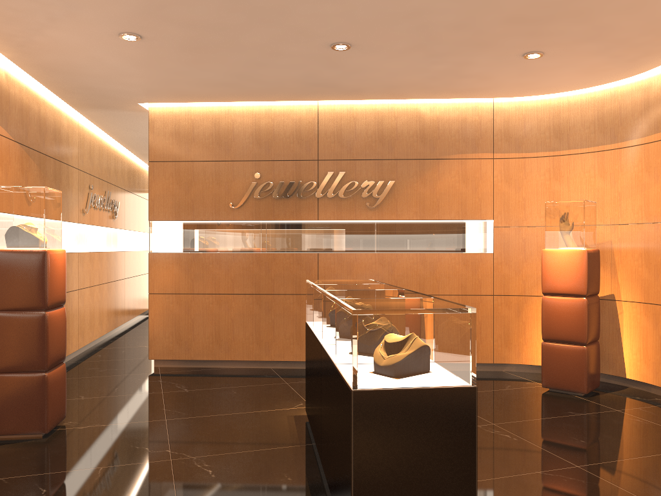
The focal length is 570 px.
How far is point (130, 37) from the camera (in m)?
4.84
